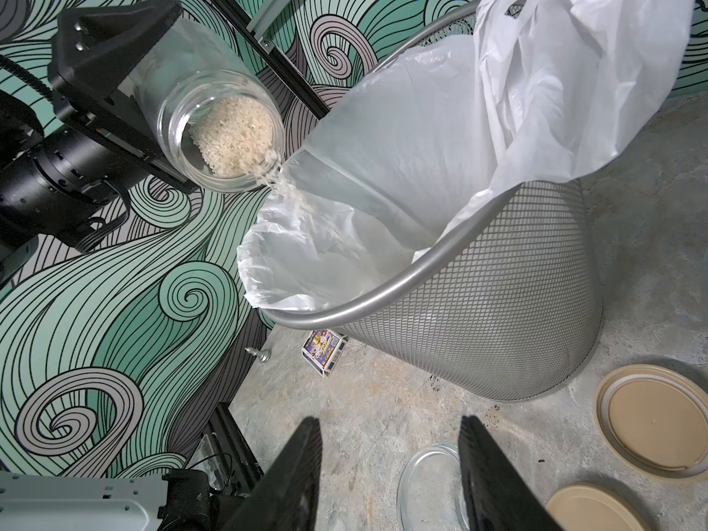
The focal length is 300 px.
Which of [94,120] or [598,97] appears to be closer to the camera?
[598,97]

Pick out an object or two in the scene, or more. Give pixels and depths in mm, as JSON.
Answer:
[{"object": "white liner", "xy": [413, 137], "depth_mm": 330}, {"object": "moldy rice", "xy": [233, 133], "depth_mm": 226}]

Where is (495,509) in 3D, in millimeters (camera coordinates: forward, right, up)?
(65, 32, -52)

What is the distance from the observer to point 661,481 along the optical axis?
0.711ft

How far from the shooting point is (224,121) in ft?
0.725

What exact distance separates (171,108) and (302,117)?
0.701 meters

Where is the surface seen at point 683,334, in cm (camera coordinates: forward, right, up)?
(24.5, 30.7, -6.0)

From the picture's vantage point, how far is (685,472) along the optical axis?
0.676 ft

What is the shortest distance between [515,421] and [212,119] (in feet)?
1.262

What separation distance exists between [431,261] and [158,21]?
23.8cm

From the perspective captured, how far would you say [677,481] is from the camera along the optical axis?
0.666 feet

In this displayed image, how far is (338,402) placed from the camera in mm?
502

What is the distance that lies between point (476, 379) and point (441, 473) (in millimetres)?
161

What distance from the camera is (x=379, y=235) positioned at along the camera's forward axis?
349 mm

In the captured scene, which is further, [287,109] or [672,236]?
[287,109]

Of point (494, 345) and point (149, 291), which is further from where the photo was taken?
point (149, 291)

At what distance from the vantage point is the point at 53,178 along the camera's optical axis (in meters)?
0.259

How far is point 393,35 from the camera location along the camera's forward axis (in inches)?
21.35
